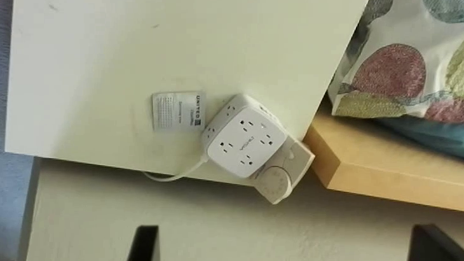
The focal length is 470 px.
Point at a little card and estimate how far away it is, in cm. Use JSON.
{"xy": [174, 110], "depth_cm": 69.6}
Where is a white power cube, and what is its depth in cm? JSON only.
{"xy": [242, 141], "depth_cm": 71.4}
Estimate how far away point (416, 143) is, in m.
0.799
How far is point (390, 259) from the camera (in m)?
0.784
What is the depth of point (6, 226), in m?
1.649
